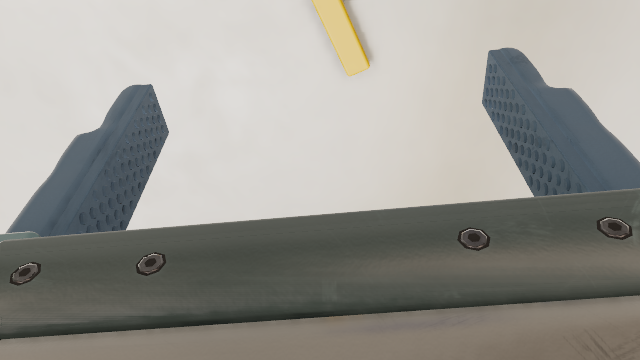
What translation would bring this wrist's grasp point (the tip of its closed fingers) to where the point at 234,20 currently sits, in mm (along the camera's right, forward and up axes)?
(-49, 110, 62)

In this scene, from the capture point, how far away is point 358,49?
0.27m

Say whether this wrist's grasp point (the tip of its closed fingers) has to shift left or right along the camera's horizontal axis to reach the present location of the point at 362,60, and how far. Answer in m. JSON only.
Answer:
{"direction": "right", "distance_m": 0.025}

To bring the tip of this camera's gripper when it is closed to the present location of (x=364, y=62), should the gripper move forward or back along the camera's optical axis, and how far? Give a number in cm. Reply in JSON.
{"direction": "forward", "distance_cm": 11.6}

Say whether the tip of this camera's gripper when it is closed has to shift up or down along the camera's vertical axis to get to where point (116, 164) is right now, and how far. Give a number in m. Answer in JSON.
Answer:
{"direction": "down", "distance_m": 0.026}

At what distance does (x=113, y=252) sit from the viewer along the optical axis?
7.7 centimetres

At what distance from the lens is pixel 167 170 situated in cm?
33.9

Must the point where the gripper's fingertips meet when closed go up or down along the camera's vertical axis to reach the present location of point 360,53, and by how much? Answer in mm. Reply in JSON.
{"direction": "up", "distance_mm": 44}

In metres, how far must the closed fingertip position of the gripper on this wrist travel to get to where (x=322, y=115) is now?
0.15

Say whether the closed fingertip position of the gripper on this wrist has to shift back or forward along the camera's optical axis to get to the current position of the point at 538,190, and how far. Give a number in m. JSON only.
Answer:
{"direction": "back", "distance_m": 0.040}

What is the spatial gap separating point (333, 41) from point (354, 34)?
0.01m

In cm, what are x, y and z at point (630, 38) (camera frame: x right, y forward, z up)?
(18.2, 27.5, 8.3)

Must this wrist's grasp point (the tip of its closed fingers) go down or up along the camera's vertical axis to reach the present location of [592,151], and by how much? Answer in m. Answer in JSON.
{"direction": "down", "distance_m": 0.023}

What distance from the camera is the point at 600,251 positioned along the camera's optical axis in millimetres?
67

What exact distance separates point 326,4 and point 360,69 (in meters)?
0.04

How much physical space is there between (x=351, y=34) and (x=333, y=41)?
0.01 meters

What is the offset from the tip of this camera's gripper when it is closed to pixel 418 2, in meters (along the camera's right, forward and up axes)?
(0.055, 0.102, 0.070)

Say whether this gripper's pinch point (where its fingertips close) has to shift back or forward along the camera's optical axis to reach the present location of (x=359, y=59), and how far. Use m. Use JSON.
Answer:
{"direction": "forward", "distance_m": 0.115}

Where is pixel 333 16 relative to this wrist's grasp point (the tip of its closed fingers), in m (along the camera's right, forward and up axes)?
(0.008, 0.100, 0.061)

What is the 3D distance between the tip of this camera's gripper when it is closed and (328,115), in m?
0.15
